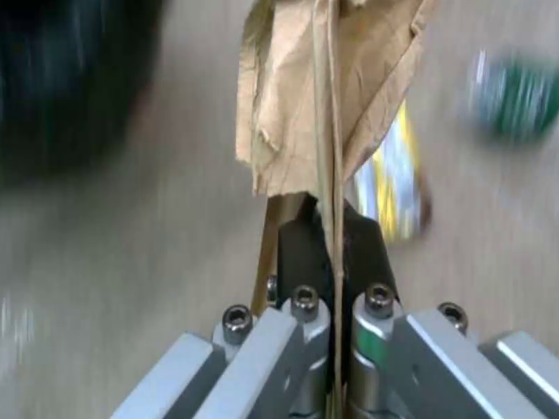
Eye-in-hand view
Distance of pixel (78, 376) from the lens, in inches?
approx. 10.3 in
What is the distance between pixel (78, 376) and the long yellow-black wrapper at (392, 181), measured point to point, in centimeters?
approx. 29.2 cm
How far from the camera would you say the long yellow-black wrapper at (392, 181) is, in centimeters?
approx. 31.4 cm
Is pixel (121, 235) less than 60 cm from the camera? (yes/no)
yes
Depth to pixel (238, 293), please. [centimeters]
approx. 28.4 cm
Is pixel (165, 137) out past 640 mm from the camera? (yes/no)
no
